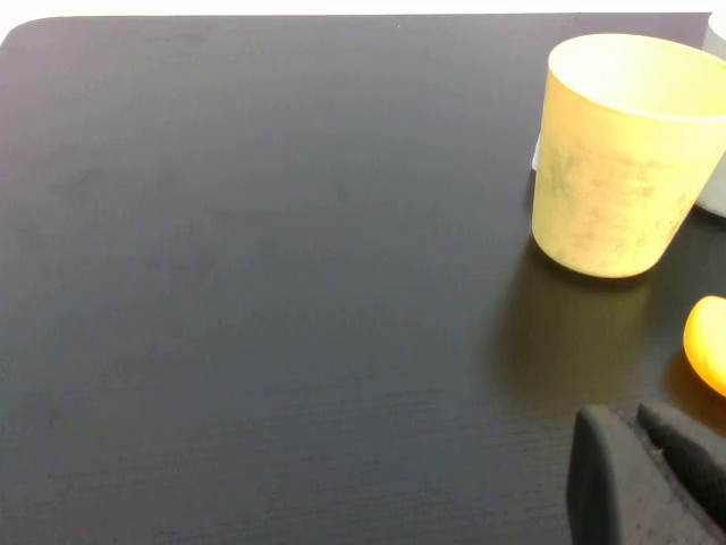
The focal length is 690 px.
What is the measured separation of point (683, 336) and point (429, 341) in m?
0.11

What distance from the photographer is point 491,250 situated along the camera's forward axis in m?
0.33

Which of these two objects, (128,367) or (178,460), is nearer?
(178,460)

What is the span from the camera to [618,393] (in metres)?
0.26

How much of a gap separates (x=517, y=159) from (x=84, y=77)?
0.29 m

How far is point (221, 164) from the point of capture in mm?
382

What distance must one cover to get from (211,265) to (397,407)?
114 millimetres

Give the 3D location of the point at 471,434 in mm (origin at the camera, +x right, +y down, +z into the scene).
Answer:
(37, 55, 244)

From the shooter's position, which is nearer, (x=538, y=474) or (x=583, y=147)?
(x=538, y=474)

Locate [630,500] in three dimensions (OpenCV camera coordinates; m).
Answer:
(0.032, 0.027, 0.085)

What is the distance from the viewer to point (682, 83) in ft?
0.98

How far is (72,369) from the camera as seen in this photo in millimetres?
260

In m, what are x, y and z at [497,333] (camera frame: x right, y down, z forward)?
(0.055, 0.022, 0.285)

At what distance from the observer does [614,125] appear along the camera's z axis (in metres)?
0.26

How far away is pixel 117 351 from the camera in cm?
26.8

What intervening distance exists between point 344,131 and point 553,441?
0.792ft

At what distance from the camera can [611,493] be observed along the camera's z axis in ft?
0.29

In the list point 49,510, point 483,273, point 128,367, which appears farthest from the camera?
point 483,273

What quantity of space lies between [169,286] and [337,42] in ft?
0.99

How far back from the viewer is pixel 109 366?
0.859 ft

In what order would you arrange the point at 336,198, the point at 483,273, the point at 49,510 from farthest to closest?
the point at 336,198 → the point at 483,273 → the point at 49,510

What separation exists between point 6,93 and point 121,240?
7.38 inches

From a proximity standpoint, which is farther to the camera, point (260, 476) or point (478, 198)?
point (478, 198)
